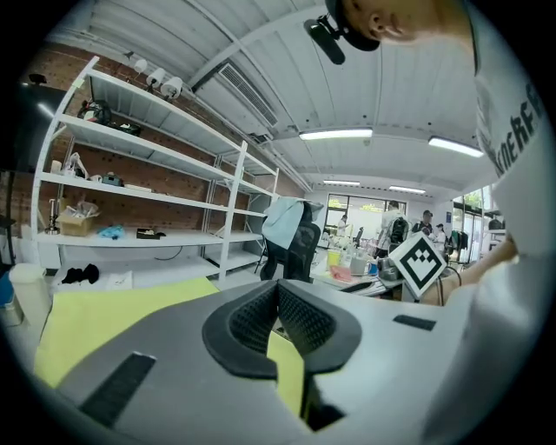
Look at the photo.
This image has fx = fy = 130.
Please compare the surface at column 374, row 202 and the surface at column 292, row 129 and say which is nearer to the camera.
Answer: the surface at column 292, row 129
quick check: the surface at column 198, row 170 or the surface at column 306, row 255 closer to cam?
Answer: the surface at column 306, row 255
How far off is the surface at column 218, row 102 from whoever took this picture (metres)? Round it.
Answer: roughly 1.4 meters
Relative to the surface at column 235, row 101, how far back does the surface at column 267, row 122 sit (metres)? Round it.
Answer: roughly 0.6 meters
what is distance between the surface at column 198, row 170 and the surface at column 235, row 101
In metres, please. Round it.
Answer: roughly 1.1 meters
